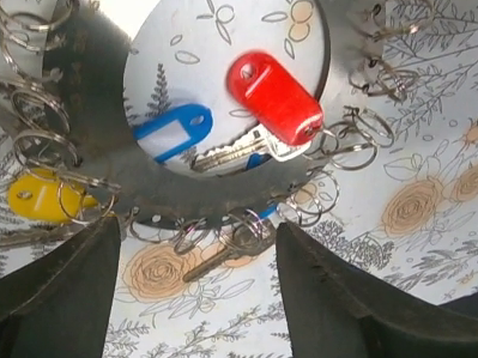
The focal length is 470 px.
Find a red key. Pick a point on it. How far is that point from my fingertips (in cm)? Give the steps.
Where the fingertips would meet: pixel (195, 230), depth ~ 14.9 cm
Red key: pixel (259, 82), depth ~ 18.5 cm
Ahead = object depth - fingertip depth = 18.5 - 14.9 = 3.6 cm
Right of the fingertips ~ 2.5 cm
Down from the fingertips ~ -5.4 cm
Distance = sqrt(ahead**2 + right**2 + down**2) = sqrt(3.6**2 + 2.5**2 + (-5.4)**2) = 7.0 cm
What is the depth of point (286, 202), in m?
0.231
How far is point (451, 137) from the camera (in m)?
0.247
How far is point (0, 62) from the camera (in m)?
0.155
